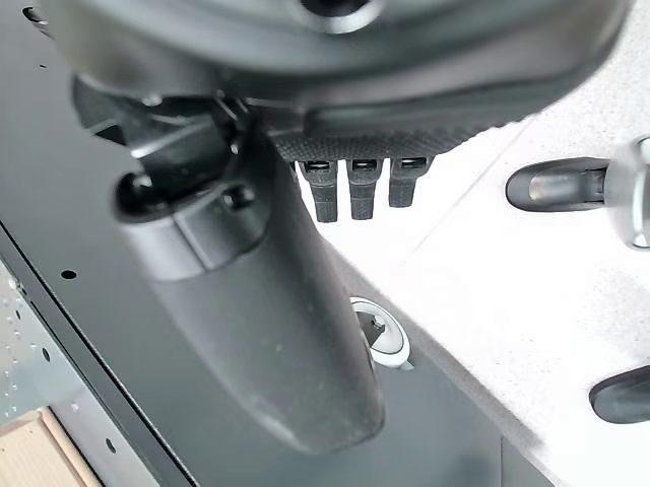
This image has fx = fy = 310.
Query: which of pixel x=644, y=284 and pixel x=238, y=335 does the camera see from farther away
Result: pixel x=644, y=284
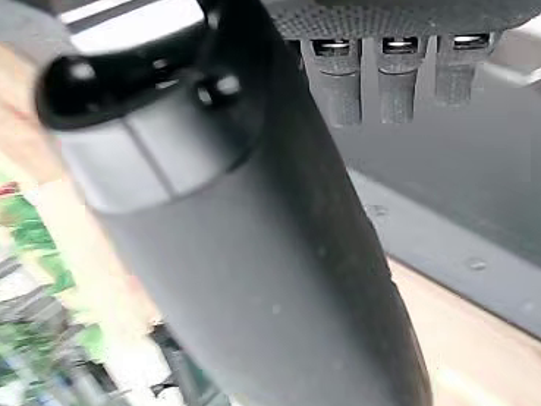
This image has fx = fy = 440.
Query: which of pixel x=263, y=405 and pixel x=236, y=251 does the camera see from farther away
Result: pixel x=263, y=405
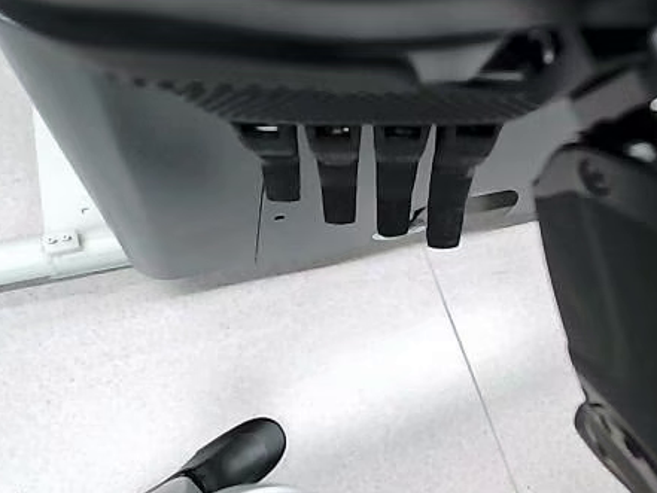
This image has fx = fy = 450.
Query: which of pixel x=644, y=319 and pixel x=514, y=392 does the camera see from farther away
Result: pixel x=514, y=392
